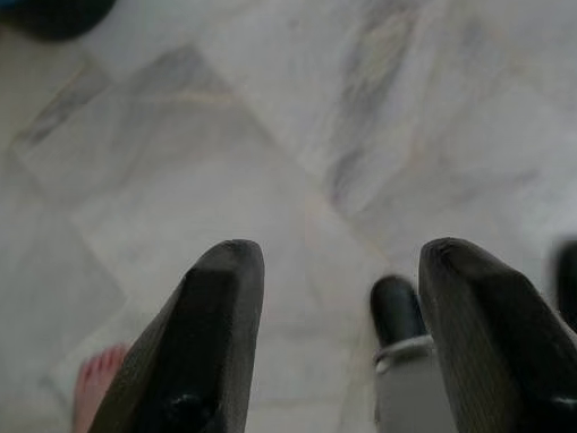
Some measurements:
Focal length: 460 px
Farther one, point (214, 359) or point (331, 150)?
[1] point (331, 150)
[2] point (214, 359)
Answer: 1
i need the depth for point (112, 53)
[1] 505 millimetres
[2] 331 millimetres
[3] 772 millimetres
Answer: 3
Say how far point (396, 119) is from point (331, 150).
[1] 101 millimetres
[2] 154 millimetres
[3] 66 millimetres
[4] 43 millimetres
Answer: 1
